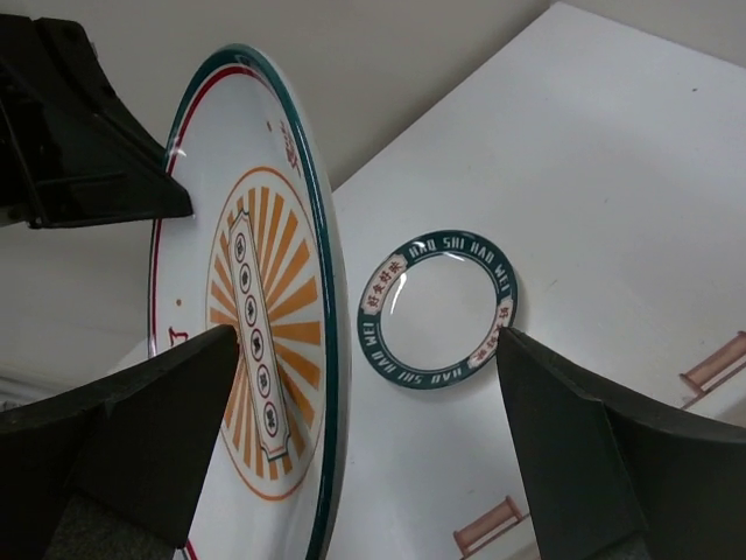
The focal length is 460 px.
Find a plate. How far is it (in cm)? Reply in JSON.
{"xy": [431, 317], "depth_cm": 53.8}
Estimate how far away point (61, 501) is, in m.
0.07
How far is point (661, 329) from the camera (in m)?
0.42
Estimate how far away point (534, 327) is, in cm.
47.8
